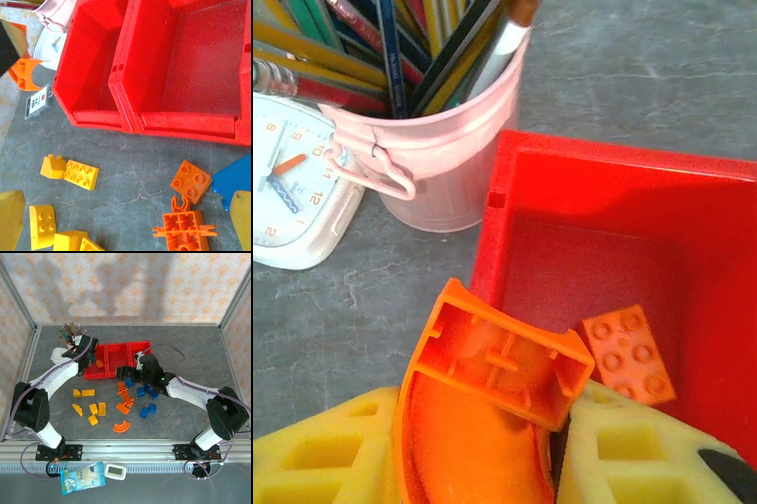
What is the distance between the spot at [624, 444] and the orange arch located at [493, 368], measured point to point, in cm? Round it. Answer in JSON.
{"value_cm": 3}
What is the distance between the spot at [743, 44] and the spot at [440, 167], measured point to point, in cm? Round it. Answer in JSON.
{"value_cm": 25}
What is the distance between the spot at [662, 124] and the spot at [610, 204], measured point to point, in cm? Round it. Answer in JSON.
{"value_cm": 10}
